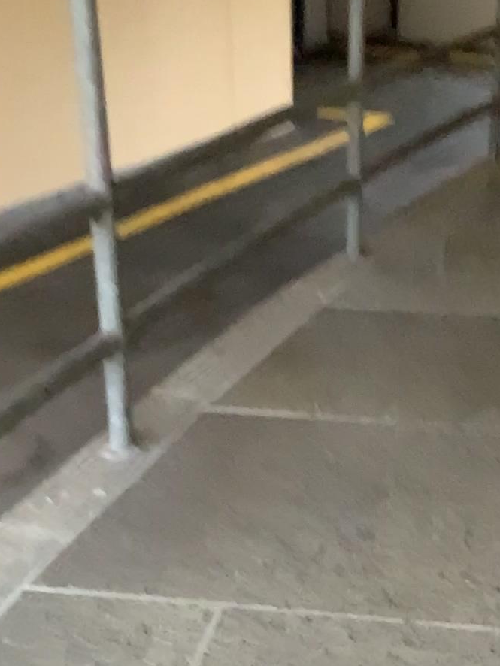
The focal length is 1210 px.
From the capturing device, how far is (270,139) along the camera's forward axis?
270 centimetres

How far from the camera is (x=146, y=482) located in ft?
6.82

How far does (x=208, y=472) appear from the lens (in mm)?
2113

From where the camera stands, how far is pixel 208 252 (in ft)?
8.28

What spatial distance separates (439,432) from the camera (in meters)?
2.24

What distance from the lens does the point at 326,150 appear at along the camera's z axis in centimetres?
301

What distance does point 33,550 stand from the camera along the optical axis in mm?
1881

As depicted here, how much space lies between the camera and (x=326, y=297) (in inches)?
119

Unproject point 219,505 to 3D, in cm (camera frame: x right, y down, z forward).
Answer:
(-5, 29, 199)

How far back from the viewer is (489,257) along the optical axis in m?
3.34

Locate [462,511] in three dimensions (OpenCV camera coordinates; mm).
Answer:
(347, 292, 1951)
